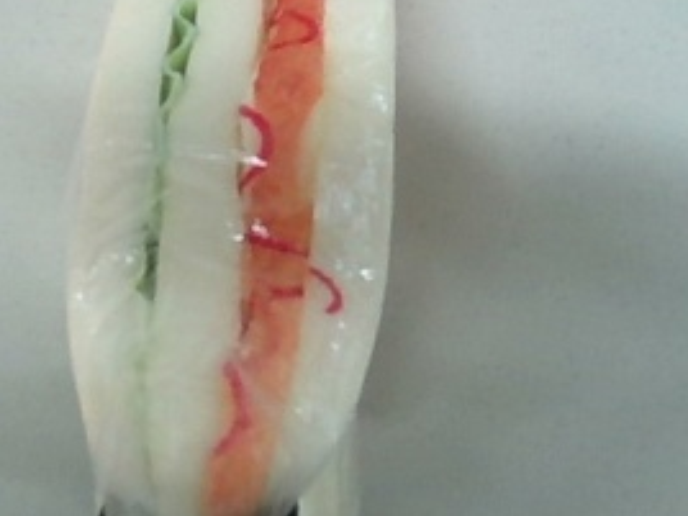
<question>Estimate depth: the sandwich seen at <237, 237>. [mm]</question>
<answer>136</answer>
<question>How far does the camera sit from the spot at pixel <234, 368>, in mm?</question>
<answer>129</answer>
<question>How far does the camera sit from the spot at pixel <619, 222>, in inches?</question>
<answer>9.2</answer>
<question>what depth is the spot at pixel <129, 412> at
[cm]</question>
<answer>12.8</answer>
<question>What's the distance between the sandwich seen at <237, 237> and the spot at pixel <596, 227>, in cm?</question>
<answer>12.2</answer>
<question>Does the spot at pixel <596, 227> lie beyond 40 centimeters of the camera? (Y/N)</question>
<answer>N.</answer>
